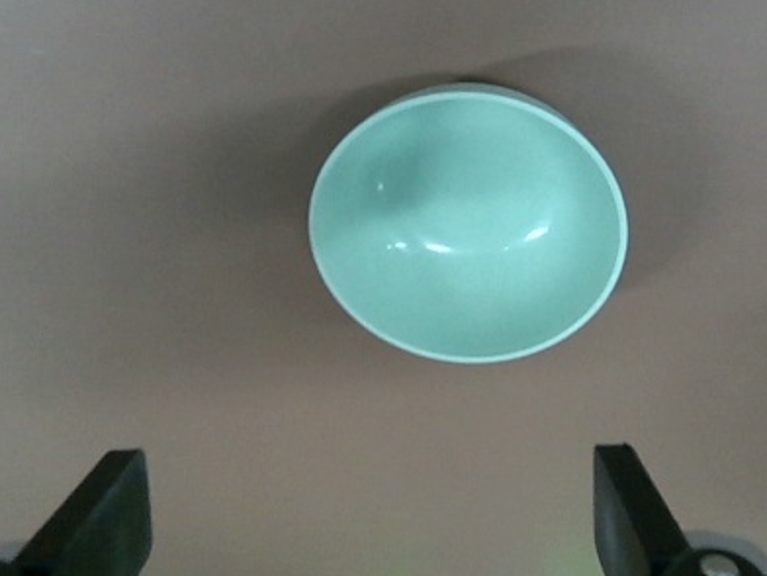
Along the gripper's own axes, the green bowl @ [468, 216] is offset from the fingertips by 3.5 cm to the right, 1.6 cm up and 21.7 cm forward.
